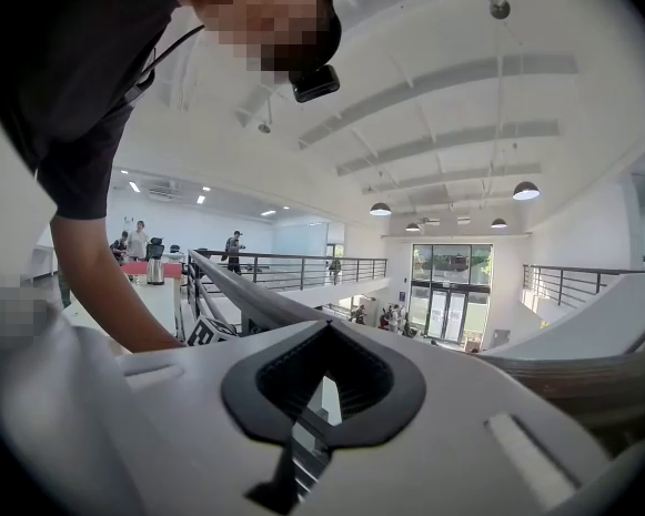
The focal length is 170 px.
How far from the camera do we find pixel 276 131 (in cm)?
238.4

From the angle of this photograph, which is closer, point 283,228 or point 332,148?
point 332,148

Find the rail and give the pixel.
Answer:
(234,287)

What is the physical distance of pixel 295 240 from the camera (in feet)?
17.620

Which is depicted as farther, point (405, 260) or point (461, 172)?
point (405, 260)

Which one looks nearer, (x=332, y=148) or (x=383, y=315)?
(x=332, y=148)

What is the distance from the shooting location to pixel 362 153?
2898 millimetres

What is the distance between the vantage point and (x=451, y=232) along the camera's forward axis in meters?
4.233

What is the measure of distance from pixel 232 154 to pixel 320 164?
1845 mm

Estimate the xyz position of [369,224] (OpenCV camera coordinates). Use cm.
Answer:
(140.1, -99.8, 486.6)

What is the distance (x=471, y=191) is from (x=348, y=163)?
10.414ft

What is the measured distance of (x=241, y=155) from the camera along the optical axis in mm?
2231

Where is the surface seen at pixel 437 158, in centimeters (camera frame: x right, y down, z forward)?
(215.4, -185.2, 242.8)

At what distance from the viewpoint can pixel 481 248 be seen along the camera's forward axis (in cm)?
390.5

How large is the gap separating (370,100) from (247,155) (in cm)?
201.0

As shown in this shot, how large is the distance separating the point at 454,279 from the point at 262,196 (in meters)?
5.818

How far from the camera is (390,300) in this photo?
19.099 ft

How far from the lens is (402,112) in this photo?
173.6cm
